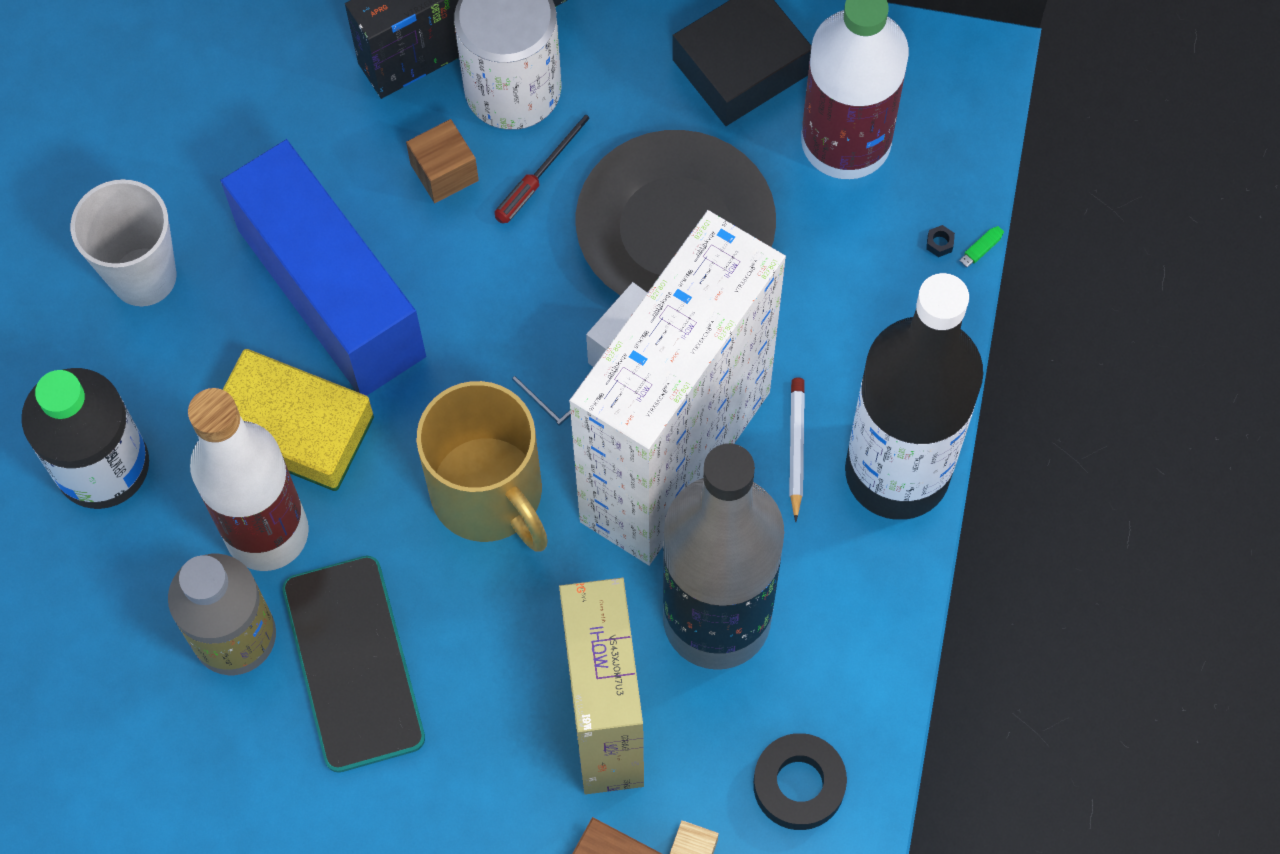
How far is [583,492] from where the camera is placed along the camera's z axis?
1685mm

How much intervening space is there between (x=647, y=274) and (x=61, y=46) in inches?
19.38

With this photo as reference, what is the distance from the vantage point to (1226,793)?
7.723 ft

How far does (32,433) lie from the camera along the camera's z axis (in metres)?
1.67

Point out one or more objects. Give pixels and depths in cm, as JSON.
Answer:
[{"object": "plug", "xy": [982, 246], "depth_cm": 182.3}, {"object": "bottle", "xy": [721, 563], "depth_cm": 152.3}]

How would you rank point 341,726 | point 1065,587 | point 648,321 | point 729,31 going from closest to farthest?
point 648,321, point 341,726, point 729,31, point 1065,587

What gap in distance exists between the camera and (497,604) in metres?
1.73

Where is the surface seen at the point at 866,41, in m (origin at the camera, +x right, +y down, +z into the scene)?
(0.157, -0.266, 1.702)

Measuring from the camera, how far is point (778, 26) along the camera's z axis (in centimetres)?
185.4

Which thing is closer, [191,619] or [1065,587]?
[191,619]

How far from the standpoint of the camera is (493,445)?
1.77 meters

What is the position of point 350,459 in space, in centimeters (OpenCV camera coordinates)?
(-20.7, 2.3, 176.2)

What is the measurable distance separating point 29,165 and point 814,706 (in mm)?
718

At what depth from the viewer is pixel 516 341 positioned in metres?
1.80

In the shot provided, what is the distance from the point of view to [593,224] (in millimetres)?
1823

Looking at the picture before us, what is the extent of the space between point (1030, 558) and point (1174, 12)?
65.1cm

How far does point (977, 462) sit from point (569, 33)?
77.9 cm

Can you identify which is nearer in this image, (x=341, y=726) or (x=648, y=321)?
(x=648, y=321)
